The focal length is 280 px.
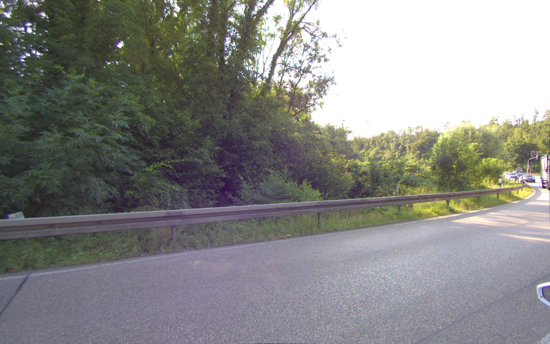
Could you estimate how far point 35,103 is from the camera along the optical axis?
7.04 meters

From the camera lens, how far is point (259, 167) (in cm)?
1627

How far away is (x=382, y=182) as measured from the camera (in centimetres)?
1954

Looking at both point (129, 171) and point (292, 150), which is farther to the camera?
point (292, 150)

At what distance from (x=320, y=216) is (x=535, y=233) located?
219 inches

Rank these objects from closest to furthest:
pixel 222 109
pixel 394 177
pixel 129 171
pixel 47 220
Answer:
pixel 47 220, pixel 129 171, pixel 222 109, pixel 394 177

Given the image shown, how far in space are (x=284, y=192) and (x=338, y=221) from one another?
11.5ft

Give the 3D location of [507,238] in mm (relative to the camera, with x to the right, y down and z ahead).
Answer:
(5442, 1465, 6668)

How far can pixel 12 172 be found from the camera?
17.5 feet

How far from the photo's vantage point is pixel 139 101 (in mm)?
9374

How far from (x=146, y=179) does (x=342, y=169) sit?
2274cm

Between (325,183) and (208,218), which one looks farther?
(325,183)

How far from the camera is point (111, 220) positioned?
17.0 feet

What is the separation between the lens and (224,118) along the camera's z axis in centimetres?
1439

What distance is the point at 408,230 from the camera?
7626 millimetres

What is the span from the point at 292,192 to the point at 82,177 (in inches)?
313

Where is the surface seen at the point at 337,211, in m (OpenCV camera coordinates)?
(2.07, 1.22, 9.66)

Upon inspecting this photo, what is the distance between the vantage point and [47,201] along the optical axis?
5416mm

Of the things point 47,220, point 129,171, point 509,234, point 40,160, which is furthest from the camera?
point 129,171

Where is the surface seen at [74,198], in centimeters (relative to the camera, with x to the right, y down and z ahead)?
(-452, 52, 628)

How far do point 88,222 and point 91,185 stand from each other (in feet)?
4.23

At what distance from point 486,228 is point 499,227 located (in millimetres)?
628
